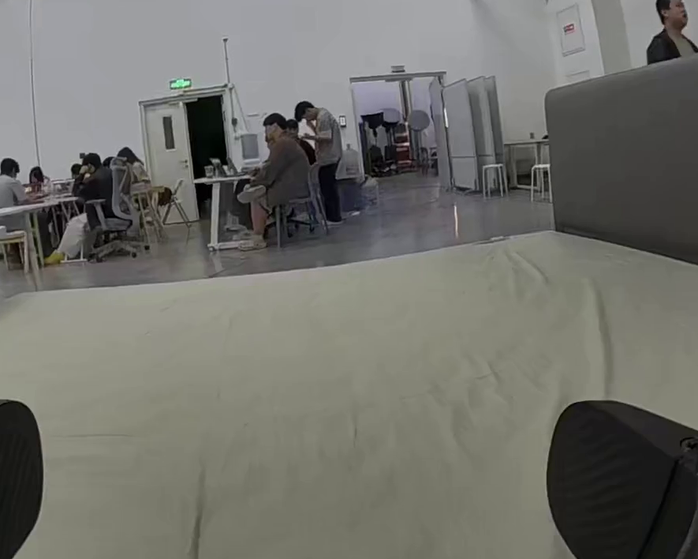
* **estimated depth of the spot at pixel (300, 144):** 171.0 inches
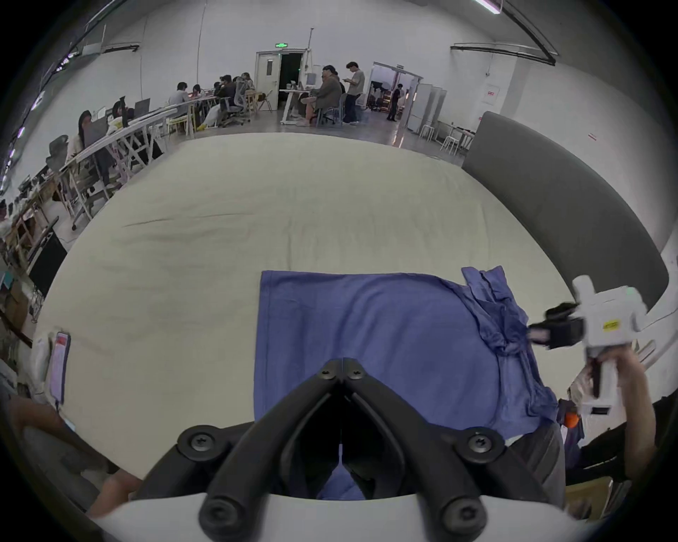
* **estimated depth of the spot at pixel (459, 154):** 190.2 inches
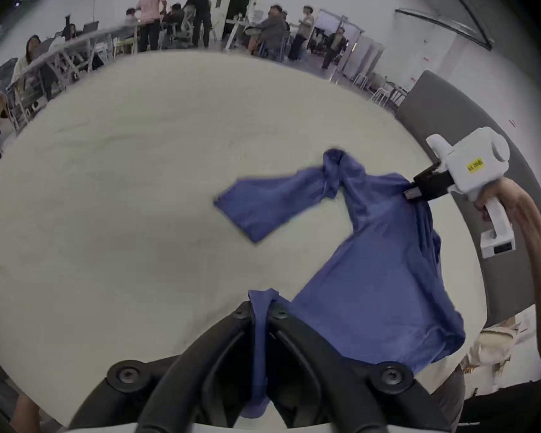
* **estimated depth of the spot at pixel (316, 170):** 12.2 inches
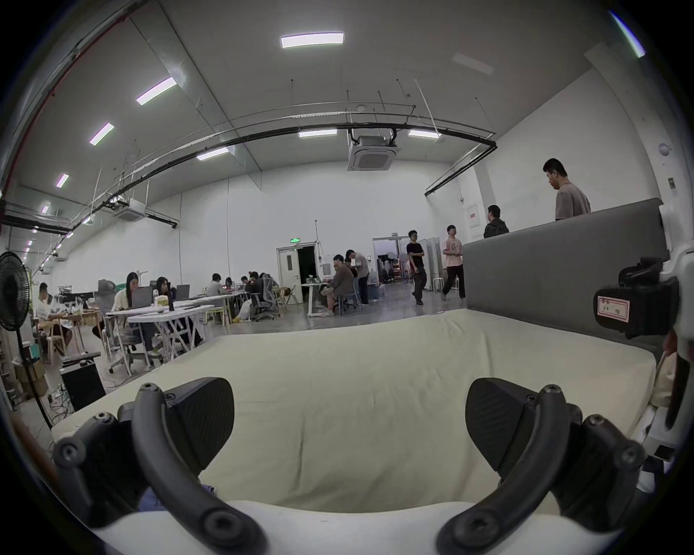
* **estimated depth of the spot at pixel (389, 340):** 41.0 inches
